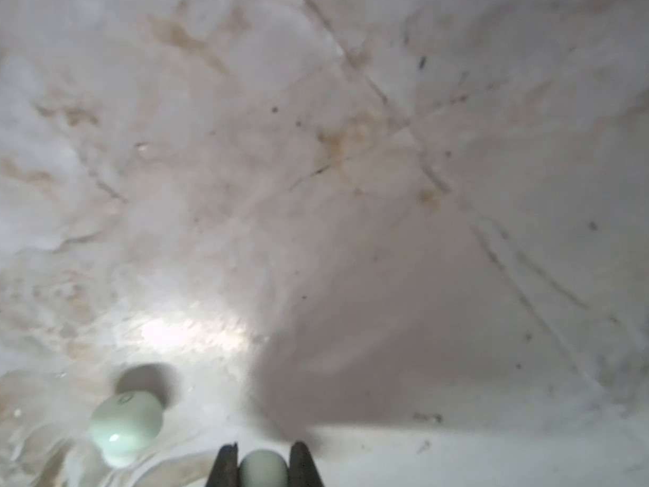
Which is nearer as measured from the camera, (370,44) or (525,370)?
(370,44)

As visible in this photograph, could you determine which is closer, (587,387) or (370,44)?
(370,44)

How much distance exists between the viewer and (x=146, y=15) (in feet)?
0.23

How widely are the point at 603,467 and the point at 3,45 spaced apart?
17.6 cm

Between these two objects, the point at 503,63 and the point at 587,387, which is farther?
the point at 587,387

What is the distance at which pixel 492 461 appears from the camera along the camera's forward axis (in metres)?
0.10

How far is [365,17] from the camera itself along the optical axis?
7.2cm

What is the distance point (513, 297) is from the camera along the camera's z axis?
3.49 inches

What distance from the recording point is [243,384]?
99 mm

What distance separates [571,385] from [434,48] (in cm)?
8.0

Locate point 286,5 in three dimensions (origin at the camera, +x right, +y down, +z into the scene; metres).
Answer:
(-0.008, -0.044, 0.072)

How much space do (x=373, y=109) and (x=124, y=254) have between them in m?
0.07

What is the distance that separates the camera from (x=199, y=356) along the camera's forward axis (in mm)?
97

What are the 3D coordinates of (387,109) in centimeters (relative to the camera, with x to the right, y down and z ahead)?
(1.2, -2.5, 7.7)

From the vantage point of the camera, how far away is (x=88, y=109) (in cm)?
7.7

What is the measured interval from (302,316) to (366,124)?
4.6cm

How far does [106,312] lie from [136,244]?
0.02 metres

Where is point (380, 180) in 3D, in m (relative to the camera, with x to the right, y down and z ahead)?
(0.011, -0.013, 0.081)

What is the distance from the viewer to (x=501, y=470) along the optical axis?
10.4 centimetres

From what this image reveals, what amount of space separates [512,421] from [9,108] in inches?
5.78

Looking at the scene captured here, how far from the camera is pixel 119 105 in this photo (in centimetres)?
7.7
